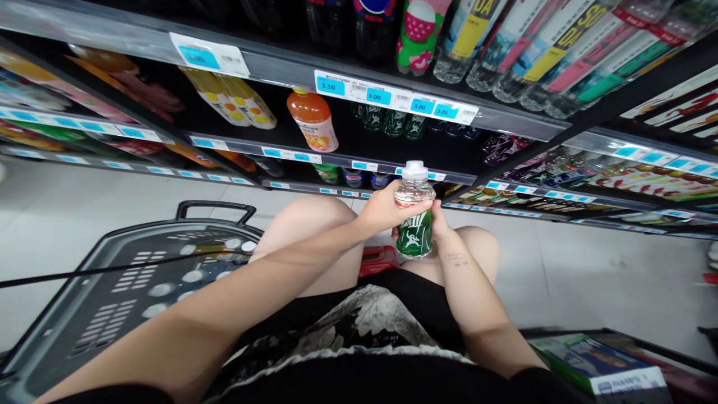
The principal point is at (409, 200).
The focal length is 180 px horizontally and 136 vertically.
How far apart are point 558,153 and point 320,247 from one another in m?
0.649

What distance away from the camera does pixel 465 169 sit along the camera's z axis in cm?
132.7

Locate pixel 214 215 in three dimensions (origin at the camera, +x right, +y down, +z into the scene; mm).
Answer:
(-927, 96, 848)

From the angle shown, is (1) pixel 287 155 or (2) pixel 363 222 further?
(1) pixel 287 155

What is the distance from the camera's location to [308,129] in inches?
16.58

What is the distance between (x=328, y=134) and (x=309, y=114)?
0.076 meters

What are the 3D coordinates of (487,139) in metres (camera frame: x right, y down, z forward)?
(0.287, -0.292, 0.651)

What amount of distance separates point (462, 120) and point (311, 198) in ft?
1.093

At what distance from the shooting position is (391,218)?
26.4 cm

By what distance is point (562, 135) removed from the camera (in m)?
0.363

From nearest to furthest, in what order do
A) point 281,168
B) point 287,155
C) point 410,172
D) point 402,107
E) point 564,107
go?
1. point 410,172
2. point 402,107
3. point 564,107
4. point 287,155
5. point 281,168

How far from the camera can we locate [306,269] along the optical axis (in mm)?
229

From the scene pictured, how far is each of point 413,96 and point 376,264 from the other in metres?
0.524

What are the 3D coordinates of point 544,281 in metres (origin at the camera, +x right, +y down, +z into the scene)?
(0.813, 0.646, 1.069)

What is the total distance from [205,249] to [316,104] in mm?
751

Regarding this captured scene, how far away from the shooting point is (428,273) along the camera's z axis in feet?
1.238

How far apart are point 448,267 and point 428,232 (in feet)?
0.311

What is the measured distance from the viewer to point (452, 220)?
105.3cm

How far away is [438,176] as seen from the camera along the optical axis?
2.000 feet

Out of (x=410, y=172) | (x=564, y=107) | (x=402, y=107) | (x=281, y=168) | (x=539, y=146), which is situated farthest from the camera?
(x=281, y=168)

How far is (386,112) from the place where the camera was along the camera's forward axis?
0.523 m

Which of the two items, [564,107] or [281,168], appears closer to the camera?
[564,107]

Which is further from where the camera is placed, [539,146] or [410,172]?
[539,146]
